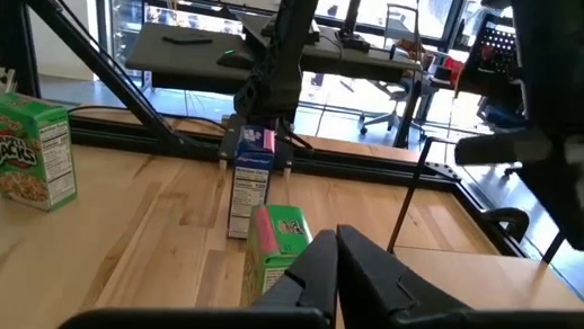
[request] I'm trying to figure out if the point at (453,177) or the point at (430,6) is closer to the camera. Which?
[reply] The point at (453,177).
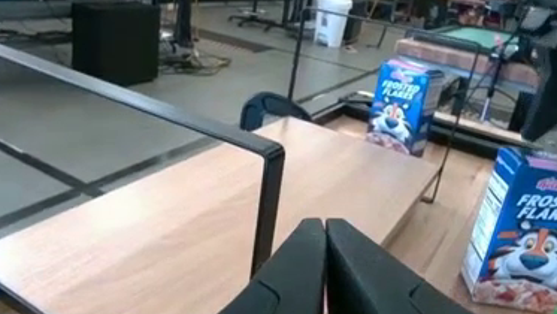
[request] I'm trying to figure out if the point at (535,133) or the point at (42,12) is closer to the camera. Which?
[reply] The point at (535,133).
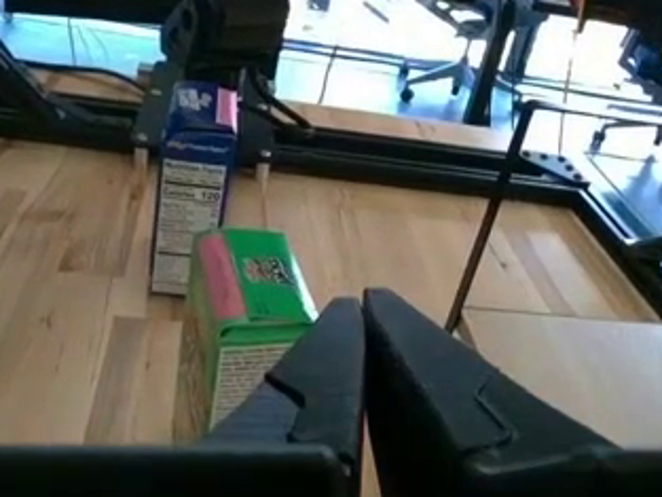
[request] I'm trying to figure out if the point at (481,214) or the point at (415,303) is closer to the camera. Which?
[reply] The point at (415,303).
